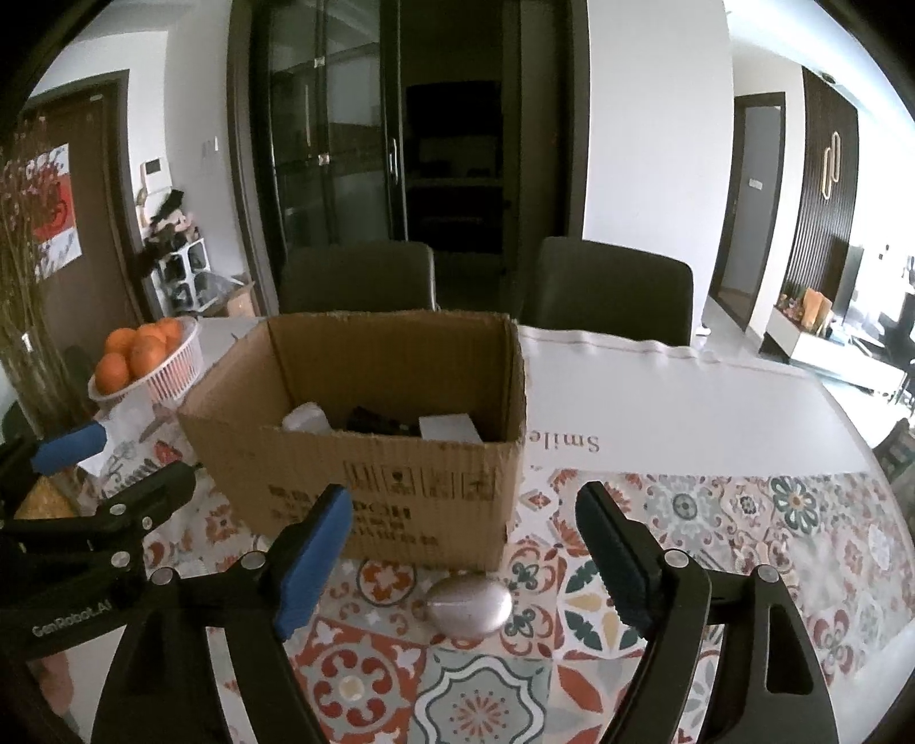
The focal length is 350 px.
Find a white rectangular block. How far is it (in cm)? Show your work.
Position in the image: (449, 427)
Edge pixels: (419, 428), (475, 428)
Size in the image = 475 - 419 = 56 px
Actual size ≈ 5.0 cm
Depth = focal length · actual size / size in the image = 350 · 5.0 / 56 = 31.2 cm
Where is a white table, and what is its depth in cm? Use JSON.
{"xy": [714, 412], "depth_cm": 40.0}
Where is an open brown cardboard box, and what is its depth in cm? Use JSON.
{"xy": [377, 491], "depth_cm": 19.3}
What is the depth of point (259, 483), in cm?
20.9
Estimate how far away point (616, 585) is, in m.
0.078
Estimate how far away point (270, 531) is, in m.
0.261
